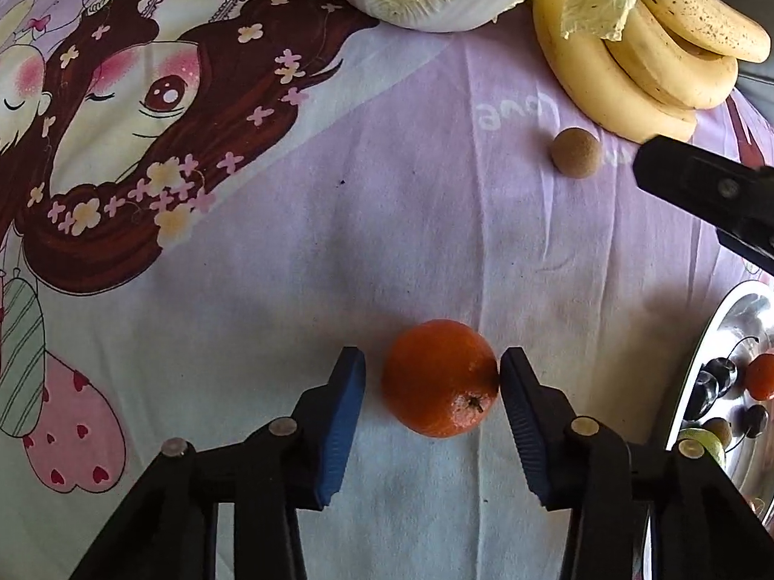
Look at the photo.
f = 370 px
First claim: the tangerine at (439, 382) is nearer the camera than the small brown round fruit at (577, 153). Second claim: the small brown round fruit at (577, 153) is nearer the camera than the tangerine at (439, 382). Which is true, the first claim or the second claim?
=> The first claim
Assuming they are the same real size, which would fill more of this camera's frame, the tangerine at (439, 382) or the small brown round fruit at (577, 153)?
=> The tangerine
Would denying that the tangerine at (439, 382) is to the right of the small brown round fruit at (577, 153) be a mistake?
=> No
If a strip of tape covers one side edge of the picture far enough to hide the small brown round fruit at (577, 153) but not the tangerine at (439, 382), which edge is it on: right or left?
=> Right
